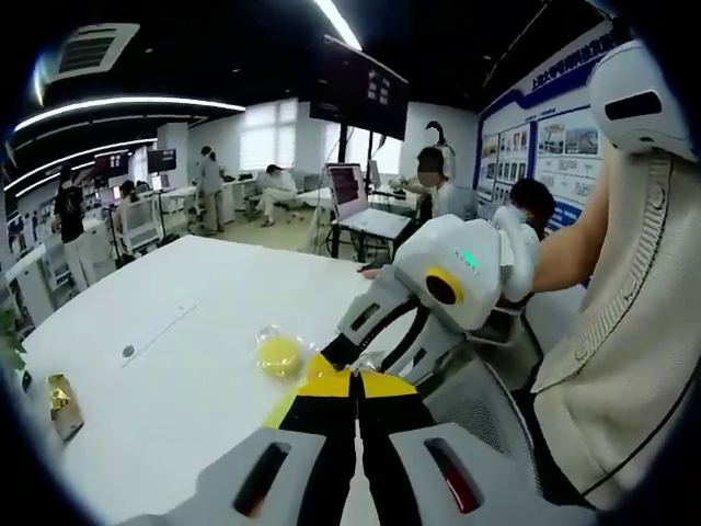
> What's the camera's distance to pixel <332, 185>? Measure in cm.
approximately 89.4 centimeters
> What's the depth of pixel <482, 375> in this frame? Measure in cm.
approximately 24.4 centimeters
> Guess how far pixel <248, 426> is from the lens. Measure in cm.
approximately 26.9 centimeters
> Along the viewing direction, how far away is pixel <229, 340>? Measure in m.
approximately 0.440 meters
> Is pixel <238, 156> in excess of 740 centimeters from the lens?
nope
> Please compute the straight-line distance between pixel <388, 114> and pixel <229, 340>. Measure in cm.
approximately 107.2 centimeters
